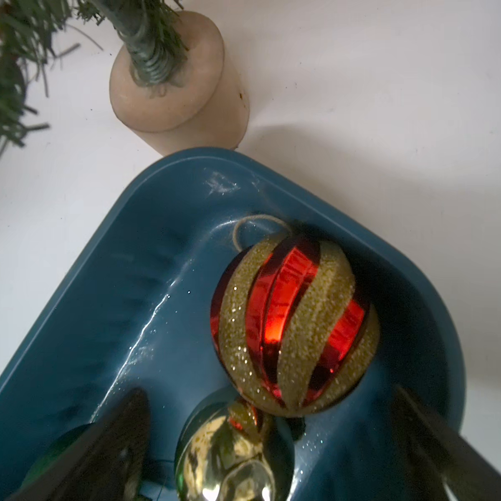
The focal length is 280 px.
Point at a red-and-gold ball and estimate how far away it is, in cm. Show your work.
Pixel: (294, 324)
Edges: (222, 364), (359, 287)
Size in the image = sqrt((359 - 222)^2 + (364 - 287)^2) = 157 px
True size ≈ 6.5 cm
Depth = focal length * true size / size in the image = 280 * 6.5 / 157 = 11.6 cm
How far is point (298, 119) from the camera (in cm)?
20.1
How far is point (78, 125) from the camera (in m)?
0.245
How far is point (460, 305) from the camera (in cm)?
16.0
